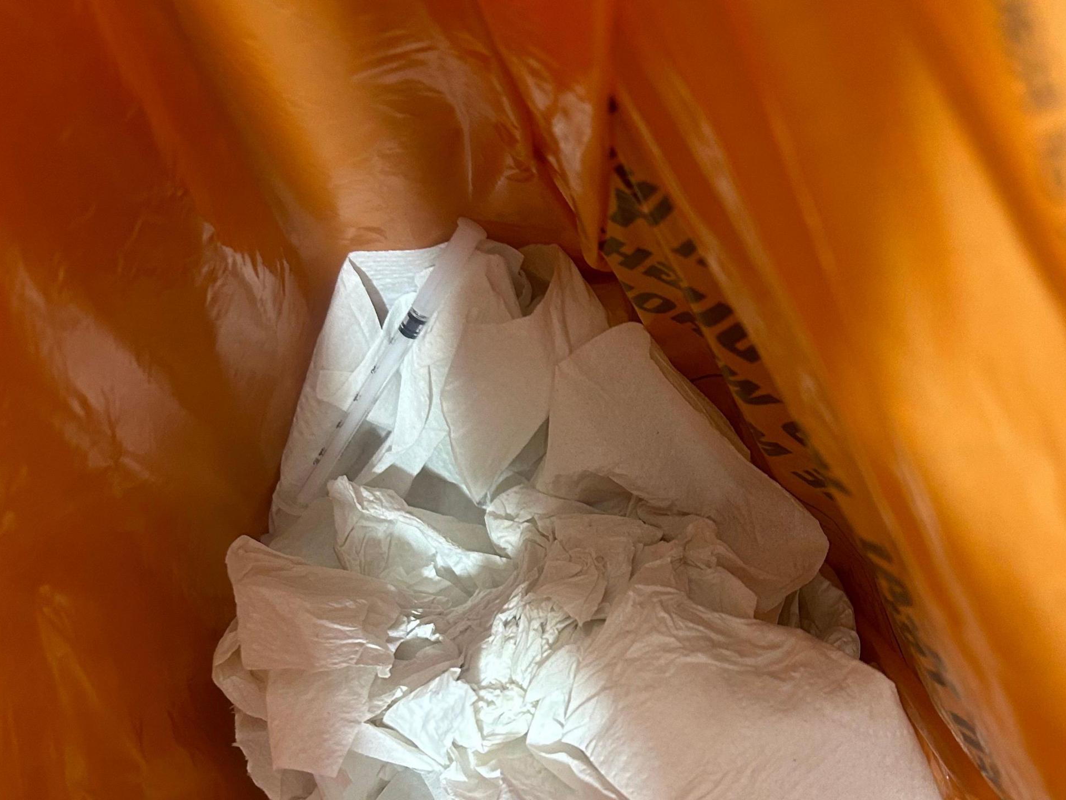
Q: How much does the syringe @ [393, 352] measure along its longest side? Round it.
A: The real-world length of the syringe @ [393, 352] comes to approximately 11 centimeters.
